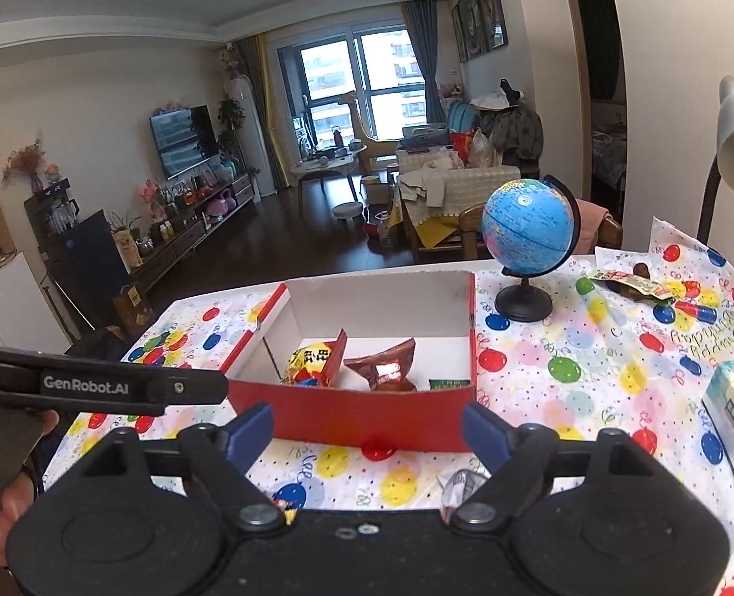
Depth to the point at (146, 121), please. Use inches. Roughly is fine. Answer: That's 112 inches.
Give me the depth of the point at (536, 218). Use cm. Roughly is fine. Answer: Looks like 43 centimeters.
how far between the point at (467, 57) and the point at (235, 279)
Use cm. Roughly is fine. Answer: About 316 centimeters, straight-line.
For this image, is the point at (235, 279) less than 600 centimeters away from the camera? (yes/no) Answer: yes
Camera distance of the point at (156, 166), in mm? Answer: Close to 3034 millimeters.
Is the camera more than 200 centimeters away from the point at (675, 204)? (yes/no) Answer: no
